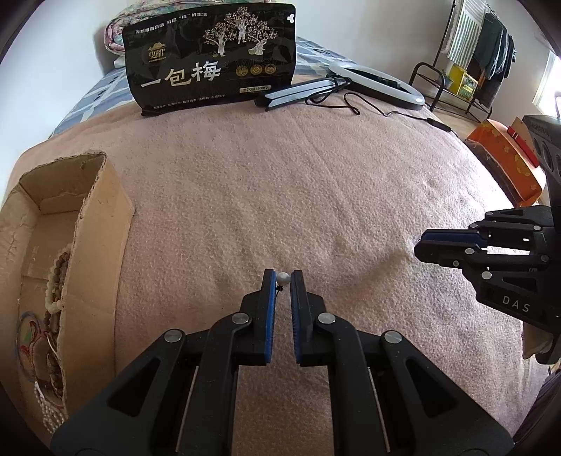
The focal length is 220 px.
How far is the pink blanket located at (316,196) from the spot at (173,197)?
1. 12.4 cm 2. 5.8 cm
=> 1. 12.4 cm
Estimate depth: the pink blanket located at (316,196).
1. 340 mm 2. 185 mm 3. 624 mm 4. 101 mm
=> 2. 185 mm
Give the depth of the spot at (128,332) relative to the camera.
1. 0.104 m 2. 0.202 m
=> 1. 0.104 m
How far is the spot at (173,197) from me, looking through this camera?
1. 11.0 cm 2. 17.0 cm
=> 2. 17.0 cm
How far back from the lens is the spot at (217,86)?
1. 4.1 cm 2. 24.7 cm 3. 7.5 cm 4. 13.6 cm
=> 2. 24.7 cm
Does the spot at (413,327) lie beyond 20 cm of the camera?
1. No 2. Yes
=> 1. No
